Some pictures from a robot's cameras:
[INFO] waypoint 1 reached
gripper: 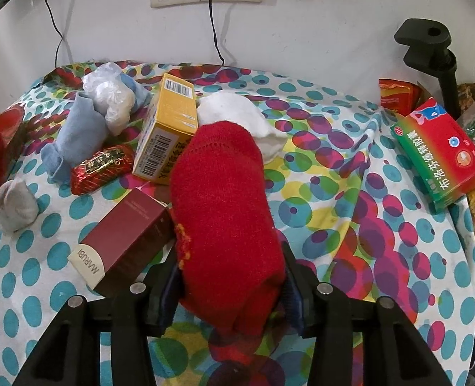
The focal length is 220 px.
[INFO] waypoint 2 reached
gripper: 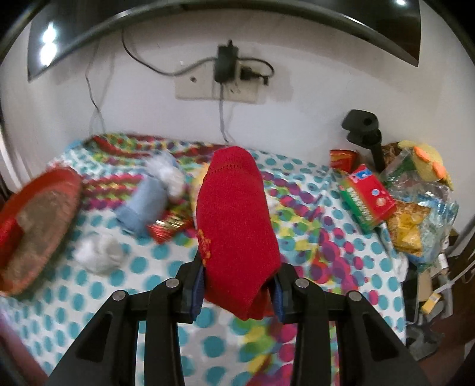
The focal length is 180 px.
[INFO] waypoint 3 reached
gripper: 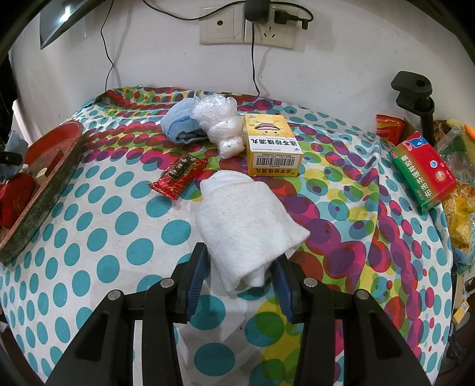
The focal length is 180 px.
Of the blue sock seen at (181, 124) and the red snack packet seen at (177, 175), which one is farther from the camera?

blue sock

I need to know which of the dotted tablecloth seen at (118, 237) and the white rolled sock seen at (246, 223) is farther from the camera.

dotted tablecloth

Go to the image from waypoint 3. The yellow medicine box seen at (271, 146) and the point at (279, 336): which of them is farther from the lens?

yellow medicine box seen at (271, 146)

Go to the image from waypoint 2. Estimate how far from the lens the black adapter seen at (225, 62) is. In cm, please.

24.2

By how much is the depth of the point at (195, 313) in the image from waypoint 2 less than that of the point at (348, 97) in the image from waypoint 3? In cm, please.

18.5

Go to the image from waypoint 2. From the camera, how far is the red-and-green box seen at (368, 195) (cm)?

25.4

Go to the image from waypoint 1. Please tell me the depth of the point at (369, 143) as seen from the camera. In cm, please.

17.3

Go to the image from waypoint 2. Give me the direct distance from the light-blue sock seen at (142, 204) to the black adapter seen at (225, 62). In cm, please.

26.1

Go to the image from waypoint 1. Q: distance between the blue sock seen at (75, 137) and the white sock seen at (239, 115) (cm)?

14.2

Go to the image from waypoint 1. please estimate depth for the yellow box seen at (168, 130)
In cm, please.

12.5

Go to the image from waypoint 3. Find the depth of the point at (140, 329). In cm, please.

8.9

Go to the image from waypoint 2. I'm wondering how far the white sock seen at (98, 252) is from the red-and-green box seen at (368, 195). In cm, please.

40.4

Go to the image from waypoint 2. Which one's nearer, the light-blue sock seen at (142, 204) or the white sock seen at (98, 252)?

white sock

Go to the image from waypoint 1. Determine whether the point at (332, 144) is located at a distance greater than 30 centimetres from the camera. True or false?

false

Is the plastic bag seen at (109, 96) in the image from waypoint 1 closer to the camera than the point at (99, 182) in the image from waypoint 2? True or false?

true

